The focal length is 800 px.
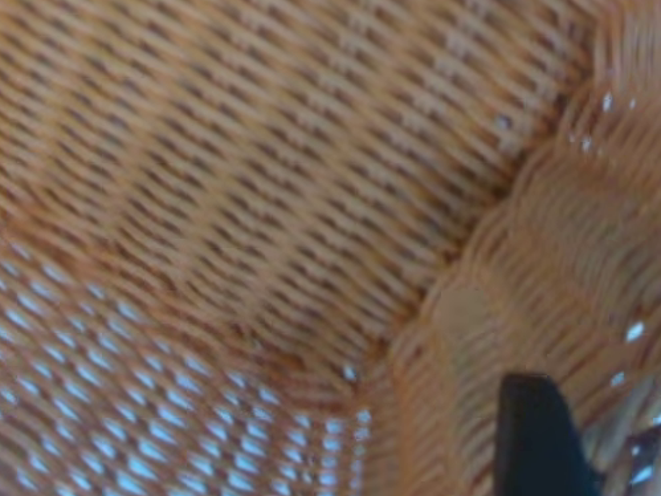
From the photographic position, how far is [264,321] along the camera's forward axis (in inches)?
9.12

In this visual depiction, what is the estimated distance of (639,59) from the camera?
0.576ft

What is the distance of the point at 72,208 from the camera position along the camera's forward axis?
234mm

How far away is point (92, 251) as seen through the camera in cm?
23.3

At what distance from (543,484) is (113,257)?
6.55 inches

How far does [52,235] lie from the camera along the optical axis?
232 millimetres

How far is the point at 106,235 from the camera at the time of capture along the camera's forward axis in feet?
0.765

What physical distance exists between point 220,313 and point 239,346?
0.43 inches

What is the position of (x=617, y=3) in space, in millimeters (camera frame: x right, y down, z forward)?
(64, -54, 178)

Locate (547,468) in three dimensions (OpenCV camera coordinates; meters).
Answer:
(0.026, 0.026, 0.097)

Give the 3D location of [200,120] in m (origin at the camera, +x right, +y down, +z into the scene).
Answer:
(-0.035, -0.034, 0.216)

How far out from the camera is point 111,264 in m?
0.233

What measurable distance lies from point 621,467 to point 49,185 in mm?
173

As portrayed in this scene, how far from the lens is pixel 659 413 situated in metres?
0.121

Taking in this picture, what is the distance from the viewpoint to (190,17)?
0.207 m
